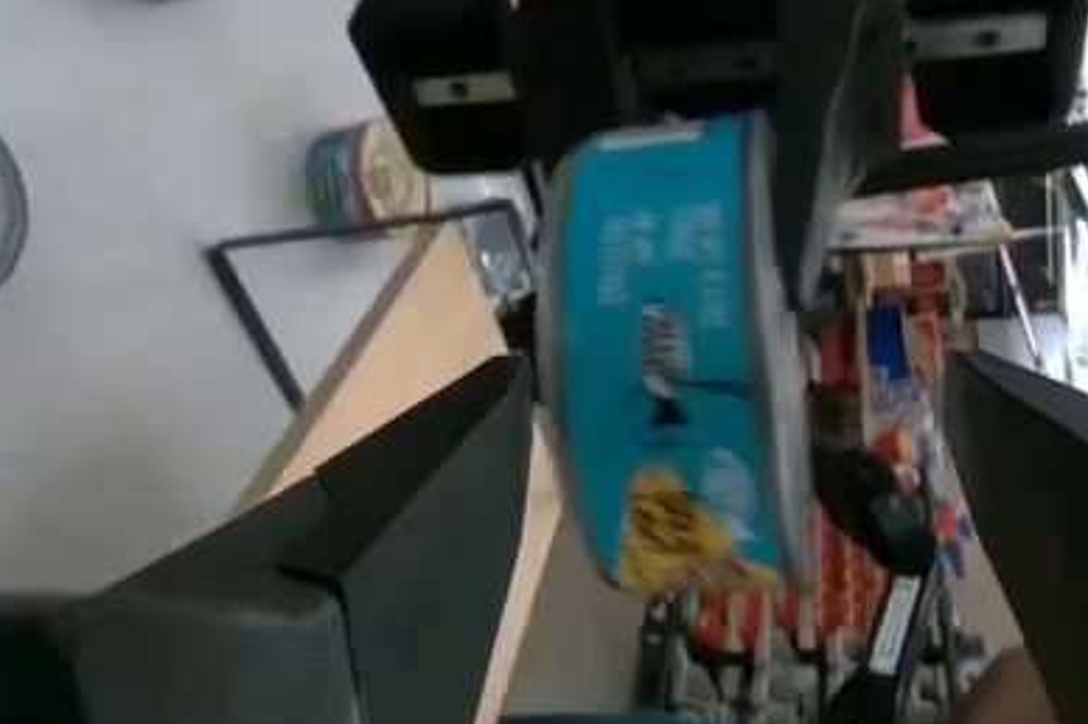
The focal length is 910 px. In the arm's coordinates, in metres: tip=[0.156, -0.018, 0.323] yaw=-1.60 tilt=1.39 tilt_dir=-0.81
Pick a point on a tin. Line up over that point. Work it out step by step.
Tin: pixel (671, 346)
Going straight down, the gripper lands: left of the picture
Gap right in the picture ≈ 0.016 m
Gap up in the picture ≈ 0.012 m
Picture right, in the arm's axes = (cos(yaw), sin(yaw)) = (cos(-1.60), sin(-1.60)) = (-0.029, -1.000)
Picture up, in the arm's axes = (-sin(yaw), cos(yaw)) = (1.000, -0.029)
Move = gap right × picture right + gap up × picture up = 0.016 × (-0.029, -1.000) + 0.012 × (1.000, -0.029) = (0.012, -0.016) m
New position = tip + move = (0.156, -0.018) + (0.012, -0.016) = (0.168, -0.034) m
Length of the move = √(0.012² + (-0.016)²) = 0.02000 m
Lined up already (within 0.02 m)? 0.02000 ≥ 0.02, so no
